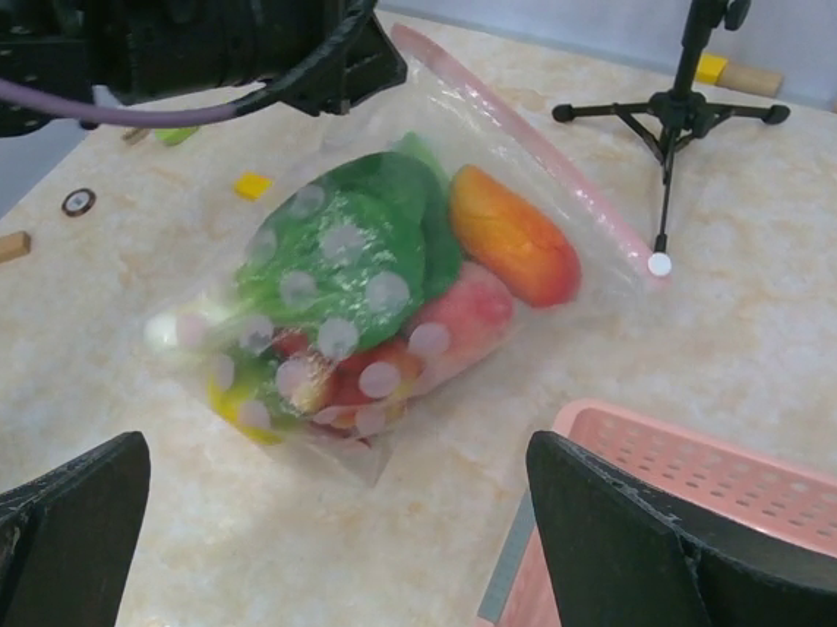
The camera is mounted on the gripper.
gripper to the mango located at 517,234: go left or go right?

Right.

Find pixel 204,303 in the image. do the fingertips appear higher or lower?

Lower.

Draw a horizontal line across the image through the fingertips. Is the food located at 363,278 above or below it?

Above.

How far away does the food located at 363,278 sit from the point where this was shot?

38.3 cm.

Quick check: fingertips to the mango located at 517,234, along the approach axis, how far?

23.8 cm.

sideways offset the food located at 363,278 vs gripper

Right: 1.0 cm.

